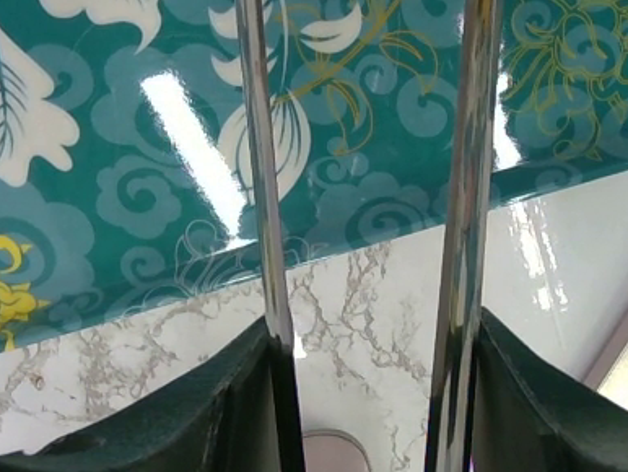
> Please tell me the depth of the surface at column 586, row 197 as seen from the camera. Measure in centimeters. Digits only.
23.3
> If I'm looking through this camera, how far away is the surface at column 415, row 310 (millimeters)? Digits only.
250
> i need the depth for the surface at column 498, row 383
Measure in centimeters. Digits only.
9.9
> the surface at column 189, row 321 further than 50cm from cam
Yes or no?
no
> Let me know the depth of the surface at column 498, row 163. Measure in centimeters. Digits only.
22.4
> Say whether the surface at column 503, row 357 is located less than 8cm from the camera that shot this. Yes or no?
no
